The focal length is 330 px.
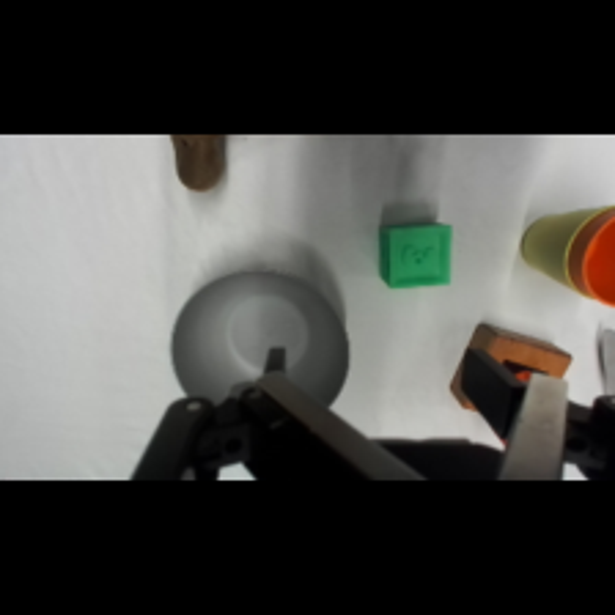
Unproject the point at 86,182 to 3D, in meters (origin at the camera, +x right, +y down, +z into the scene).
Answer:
(-0.224, -0.131, 0.335)

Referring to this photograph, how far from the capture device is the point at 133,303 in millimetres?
370

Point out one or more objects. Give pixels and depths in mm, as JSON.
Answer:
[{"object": "grey bowl", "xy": [259, 336], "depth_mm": 377}]

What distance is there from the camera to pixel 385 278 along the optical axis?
1.063 ft

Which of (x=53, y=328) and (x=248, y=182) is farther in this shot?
(x=53, y=328)

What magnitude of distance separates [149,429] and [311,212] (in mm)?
330

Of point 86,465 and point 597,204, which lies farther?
point 86,465

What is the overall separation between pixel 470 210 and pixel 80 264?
0.41 meters

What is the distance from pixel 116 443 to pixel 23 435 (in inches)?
4.59

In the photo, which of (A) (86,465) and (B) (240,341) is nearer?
(B) (240,341)

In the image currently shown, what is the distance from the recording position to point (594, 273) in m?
0.26

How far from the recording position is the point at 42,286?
1.199 ft

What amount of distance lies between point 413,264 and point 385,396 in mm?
172

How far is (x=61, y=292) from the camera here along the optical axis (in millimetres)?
367

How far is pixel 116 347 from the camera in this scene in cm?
38.4

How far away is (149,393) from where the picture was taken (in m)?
0.40

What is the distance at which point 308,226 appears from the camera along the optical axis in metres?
0.34

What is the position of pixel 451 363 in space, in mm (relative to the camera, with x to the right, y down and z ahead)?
(166, 61, 386)
